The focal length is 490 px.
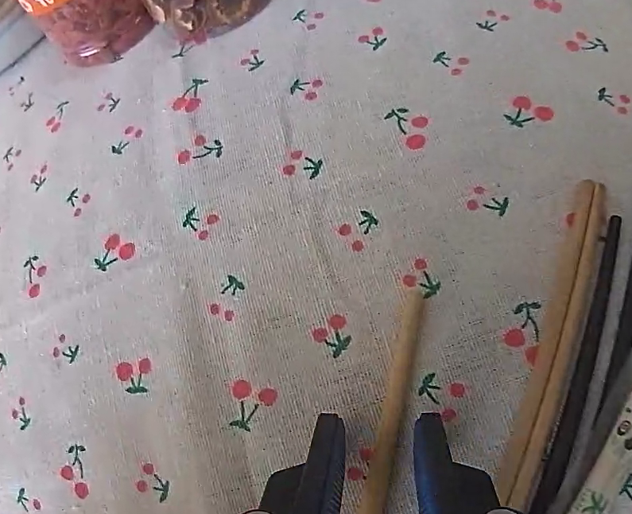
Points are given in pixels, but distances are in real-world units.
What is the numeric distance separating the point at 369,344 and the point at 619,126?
0.114m

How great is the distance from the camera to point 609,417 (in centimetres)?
10.8

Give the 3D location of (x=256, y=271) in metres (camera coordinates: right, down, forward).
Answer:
(-0.018, 0.004, 0.150)

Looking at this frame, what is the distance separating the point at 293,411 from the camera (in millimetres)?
132

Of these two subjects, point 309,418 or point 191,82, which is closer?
point 309,418

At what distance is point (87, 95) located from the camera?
202mm

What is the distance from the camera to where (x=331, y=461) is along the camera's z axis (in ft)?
0.313

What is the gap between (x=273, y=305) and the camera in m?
0.145

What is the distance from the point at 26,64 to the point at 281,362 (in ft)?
0.758

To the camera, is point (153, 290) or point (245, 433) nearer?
point (245, 433)

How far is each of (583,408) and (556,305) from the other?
3.0 cm

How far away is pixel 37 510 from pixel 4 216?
0.407 feet

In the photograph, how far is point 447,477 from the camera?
0.087 m

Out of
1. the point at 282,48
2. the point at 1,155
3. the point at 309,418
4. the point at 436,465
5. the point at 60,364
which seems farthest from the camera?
the point at 1,155

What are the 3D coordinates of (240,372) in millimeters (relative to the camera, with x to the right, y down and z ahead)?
(-23, 33, 139)

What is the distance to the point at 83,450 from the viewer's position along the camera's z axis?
141 millimetres

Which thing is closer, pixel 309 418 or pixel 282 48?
pixel 309 418

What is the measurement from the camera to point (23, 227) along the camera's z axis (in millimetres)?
182

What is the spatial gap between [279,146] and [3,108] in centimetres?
17.4

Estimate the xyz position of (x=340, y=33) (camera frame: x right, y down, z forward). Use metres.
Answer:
(0.007, -0.089, 0.180)

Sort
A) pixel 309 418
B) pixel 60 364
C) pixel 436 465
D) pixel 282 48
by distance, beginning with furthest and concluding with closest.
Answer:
pixel 282 48 > pixel 60 364 > pixel 309 418 > pixel 436 465

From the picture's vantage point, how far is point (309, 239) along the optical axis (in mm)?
150
